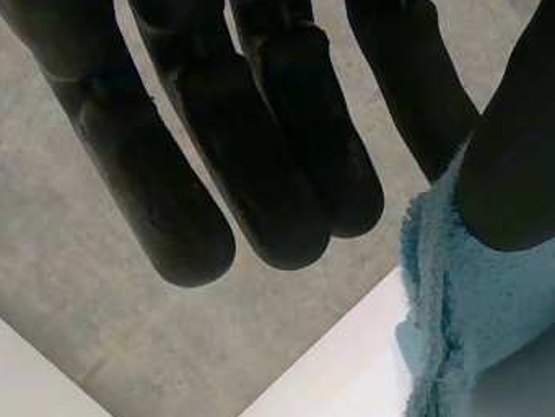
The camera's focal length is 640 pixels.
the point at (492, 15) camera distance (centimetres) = 64
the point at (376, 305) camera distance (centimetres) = 60
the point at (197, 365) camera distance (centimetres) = 65
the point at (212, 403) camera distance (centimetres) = 66
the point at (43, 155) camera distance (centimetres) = 63
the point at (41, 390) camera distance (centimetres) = 58
